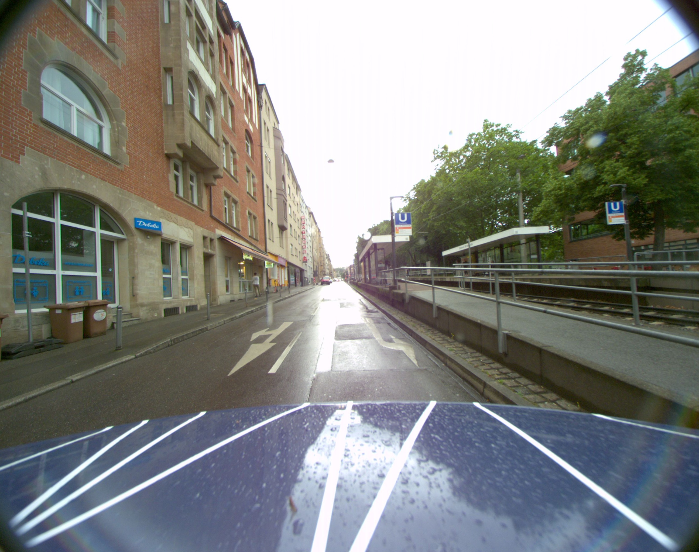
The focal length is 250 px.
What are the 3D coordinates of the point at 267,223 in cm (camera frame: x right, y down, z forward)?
(-796, -529, 2353)

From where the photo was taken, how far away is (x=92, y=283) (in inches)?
272

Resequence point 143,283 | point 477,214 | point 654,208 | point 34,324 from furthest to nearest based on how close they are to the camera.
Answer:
point 477,214, point 654,208, point 143,283, point 34,324

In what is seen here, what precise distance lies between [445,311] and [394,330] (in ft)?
6.77

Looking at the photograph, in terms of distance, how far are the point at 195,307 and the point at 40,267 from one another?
5.68m

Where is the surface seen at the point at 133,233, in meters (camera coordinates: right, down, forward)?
(-7.16, -1.48, 8.07)

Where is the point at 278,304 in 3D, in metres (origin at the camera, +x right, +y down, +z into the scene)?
(-4.62, 1.65, 15.71)

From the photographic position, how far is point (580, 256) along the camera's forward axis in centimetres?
2892

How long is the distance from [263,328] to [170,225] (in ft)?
19.5

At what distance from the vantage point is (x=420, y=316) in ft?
22.8

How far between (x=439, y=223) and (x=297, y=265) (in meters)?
21.6

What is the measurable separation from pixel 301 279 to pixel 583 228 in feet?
128

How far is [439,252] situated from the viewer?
1750 inches

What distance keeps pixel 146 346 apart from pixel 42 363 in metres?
1.55

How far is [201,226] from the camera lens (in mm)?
12113

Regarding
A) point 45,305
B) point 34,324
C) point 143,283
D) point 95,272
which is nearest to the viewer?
point 34,324

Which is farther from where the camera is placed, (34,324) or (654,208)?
(654,208)

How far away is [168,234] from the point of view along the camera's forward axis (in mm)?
9763

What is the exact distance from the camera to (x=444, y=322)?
5.27 m

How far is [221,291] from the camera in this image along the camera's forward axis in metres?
13.7

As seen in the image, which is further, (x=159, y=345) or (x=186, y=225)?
(x=186, y=225)

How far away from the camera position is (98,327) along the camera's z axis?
6.23 metres
